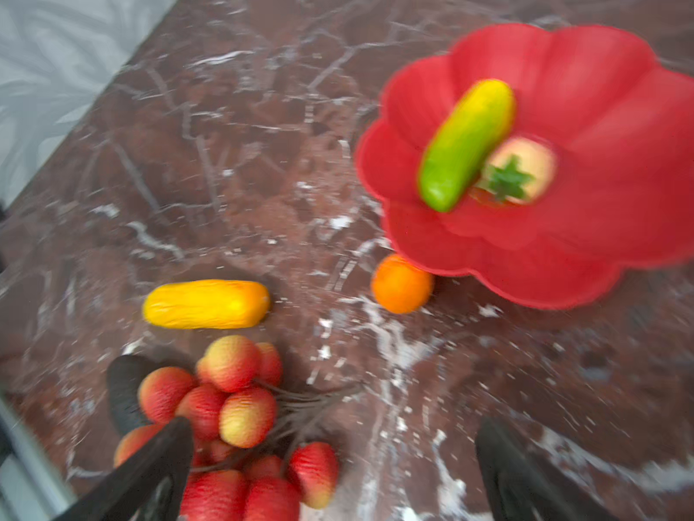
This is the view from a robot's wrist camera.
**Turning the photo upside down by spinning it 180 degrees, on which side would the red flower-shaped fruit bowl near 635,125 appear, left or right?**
left

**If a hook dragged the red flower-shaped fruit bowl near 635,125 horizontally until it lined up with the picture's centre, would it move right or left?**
left

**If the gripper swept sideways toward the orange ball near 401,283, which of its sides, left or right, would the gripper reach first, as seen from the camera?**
left

